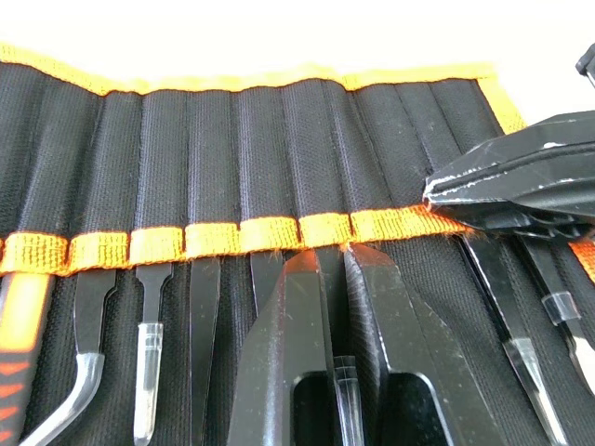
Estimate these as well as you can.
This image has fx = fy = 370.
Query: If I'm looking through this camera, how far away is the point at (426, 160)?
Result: Around 12.7 centimeters.
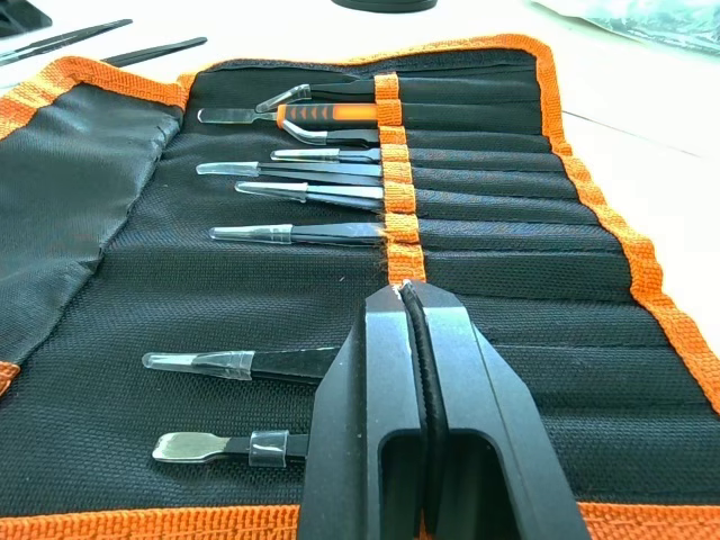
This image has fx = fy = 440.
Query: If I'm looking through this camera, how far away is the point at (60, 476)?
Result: Around 8.7 centimeters.
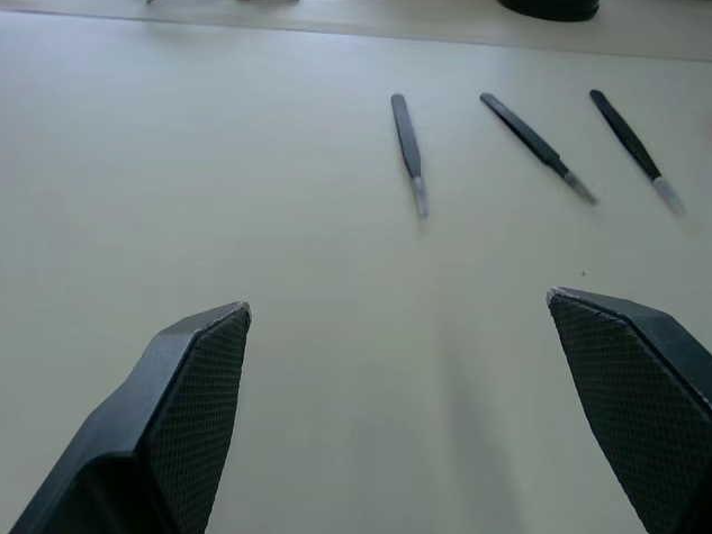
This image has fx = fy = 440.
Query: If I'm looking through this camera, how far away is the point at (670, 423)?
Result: Around 6.3 centimeters.
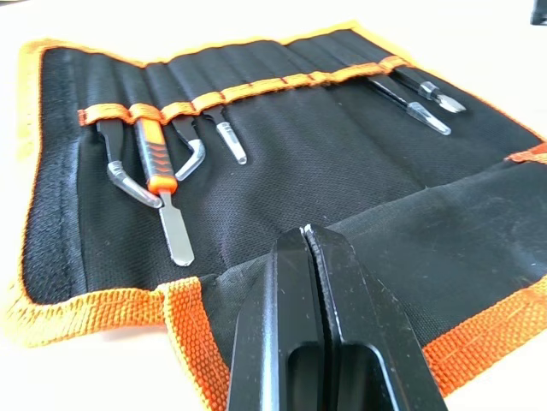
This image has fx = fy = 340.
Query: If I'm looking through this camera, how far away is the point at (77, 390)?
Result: Around 7.6 centimeters.
